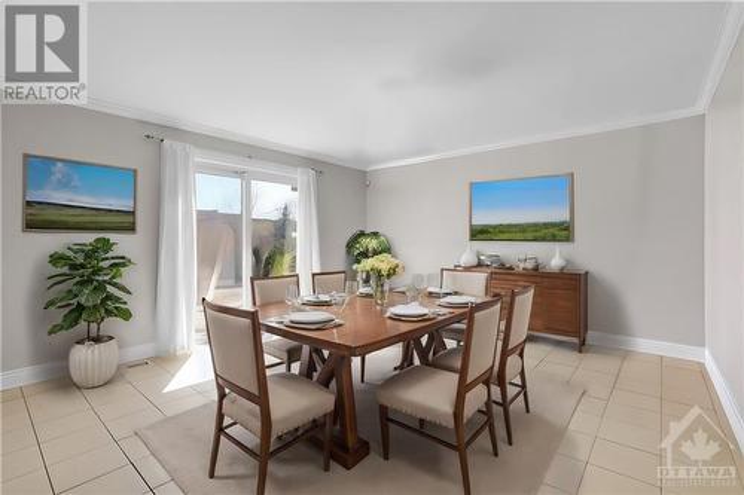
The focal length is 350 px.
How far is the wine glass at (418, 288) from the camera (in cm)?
275.0
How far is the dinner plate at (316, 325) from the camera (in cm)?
200.2
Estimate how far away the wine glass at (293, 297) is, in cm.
248.6
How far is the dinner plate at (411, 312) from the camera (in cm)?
221.9
